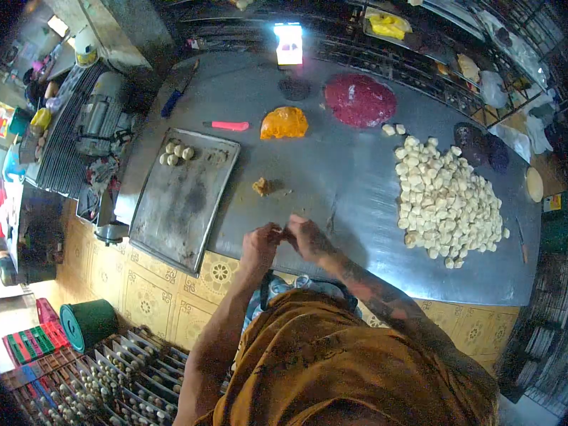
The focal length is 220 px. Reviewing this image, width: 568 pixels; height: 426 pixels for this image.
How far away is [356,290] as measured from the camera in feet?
1.406

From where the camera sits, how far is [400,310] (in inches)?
14.76

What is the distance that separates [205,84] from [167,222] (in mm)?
525

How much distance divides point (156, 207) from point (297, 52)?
0.662 metres

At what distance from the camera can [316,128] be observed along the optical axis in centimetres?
66.7

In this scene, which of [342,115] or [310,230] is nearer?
[310,230]

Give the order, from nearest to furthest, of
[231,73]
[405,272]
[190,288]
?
[405,272] → [231,73] → [190,288]

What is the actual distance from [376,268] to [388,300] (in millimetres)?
227

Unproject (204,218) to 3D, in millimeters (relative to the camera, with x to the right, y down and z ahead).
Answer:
(-247, 18, 652)

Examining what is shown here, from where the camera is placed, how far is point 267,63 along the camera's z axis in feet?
2.250

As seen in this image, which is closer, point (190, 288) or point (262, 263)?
point (262, 263)

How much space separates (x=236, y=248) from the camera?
2.128 feet

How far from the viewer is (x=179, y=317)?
4.445 ft

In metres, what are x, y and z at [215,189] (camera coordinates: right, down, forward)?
(-0.216, -0.075, 0.661)

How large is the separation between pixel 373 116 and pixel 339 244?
0.429 metres

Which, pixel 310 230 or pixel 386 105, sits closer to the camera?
pixel 310 230

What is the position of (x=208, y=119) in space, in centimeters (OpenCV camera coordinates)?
(-26.6, -32.6, 68.5)

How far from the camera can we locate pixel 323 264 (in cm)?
47.0

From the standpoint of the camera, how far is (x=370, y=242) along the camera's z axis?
622 mm

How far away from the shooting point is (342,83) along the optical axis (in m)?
0.618

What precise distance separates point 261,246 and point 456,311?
1682 mm

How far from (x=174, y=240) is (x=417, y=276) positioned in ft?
2.624

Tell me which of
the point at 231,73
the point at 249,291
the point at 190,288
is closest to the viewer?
the point at 249,291
